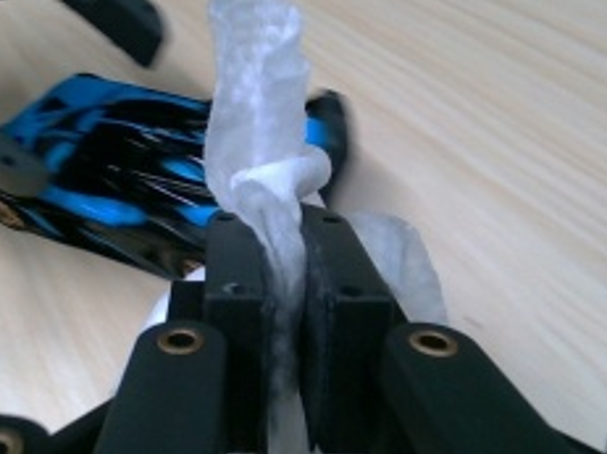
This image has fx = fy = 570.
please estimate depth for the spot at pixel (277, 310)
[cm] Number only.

9.0

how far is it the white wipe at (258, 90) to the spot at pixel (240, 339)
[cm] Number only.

4.9

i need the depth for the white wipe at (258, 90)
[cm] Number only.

10.4

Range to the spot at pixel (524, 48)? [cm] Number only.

23.8

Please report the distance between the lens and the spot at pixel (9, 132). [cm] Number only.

21.3

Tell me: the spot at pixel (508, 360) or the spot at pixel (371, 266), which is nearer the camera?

spot at pixel (371, 266)

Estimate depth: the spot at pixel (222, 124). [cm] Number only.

10.9

